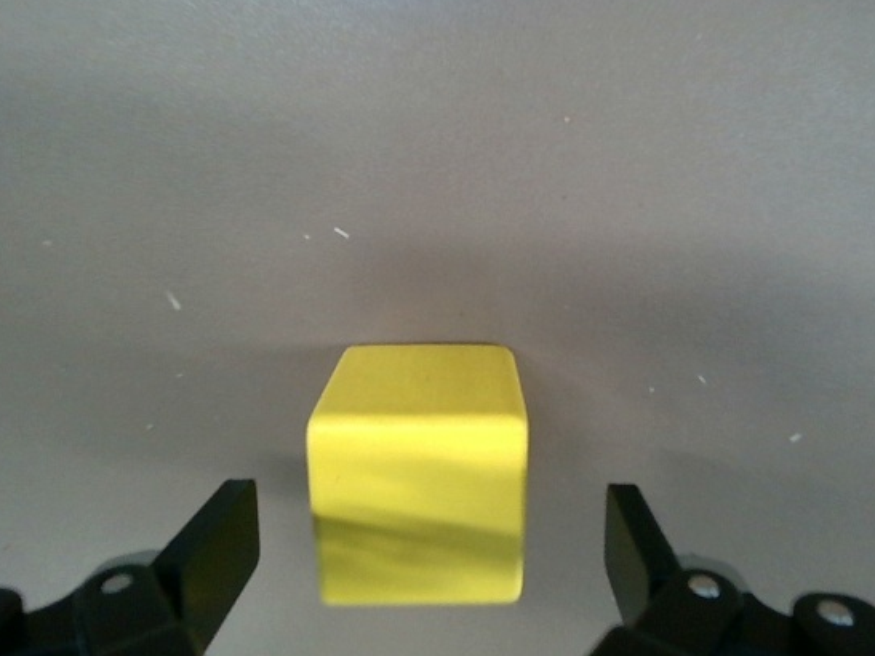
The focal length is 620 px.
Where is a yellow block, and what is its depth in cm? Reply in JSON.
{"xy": [416, 437], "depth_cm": 13.8}
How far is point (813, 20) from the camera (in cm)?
16.2
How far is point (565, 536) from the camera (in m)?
0.200
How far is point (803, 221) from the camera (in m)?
0.175
